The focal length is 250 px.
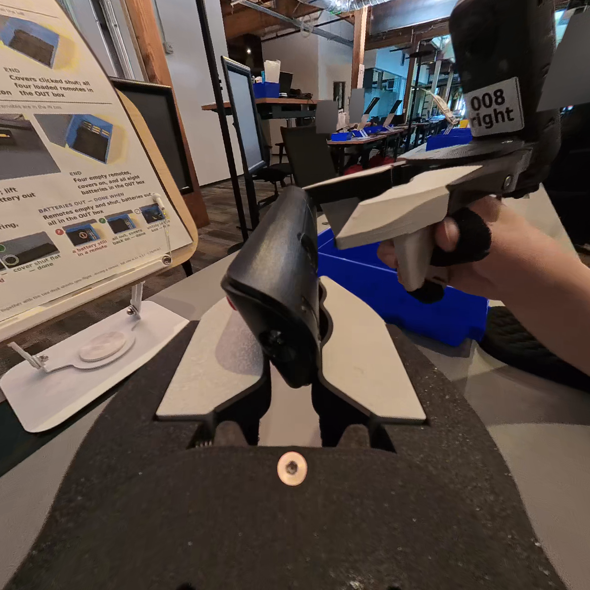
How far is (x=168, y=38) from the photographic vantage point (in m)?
3.841

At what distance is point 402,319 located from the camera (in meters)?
0.391

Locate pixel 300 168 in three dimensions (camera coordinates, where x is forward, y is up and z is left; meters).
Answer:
(1.299, 0.665, -0.031)

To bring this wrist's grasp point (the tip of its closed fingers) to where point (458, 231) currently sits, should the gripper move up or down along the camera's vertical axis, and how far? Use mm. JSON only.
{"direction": "up", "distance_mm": 27}

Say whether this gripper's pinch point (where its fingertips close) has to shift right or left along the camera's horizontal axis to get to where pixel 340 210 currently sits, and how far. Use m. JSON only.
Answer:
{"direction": "right", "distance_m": 0.041}

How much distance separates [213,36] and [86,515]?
646.8 centimetres

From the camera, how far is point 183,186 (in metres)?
0.896

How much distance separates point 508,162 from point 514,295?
0.382ft

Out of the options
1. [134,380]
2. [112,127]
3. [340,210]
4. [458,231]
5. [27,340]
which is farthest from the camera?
[27,340]

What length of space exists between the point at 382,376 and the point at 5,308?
1.113 ft

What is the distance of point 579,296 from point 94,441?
0.297m

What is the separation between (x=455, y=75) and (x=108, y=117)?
712.8cm

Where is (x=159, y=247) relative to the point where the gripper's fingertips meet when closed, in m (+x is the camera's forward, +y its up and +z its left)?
(0.194, 0.057, 0.185)

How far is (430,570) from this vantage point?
38 mm

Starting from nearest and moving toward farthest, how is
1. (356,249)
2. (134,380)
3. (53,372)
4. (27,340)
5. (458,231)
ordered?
(134,380) → (458,231) → (53,372) → (356,249) → (27,340)

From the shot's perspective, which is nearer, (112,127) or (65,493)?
(65,493)

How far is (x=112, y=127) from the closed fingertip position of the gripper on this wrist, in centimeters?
33.9

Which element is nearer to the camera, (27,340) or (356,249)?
(356,249)

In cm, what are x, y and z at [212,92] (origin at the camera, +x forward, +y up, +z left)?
(468.9, 382.8, 155.7)

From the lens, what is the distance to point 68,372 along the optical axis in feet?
1.168

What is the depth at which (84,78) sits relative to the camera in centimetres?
28.7

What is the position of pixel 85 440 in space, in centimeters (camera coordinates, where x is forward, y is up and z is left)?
(5.7, -3.3, 4.8)

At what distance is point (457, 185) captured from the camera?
4.49 inches

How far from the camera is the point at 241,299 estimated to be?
6.3cm

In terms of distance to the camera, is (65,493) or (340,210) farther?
(340,210)

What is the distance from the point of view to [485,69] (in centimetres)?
15.2

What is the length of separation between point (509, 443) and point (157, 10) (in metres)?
5.952
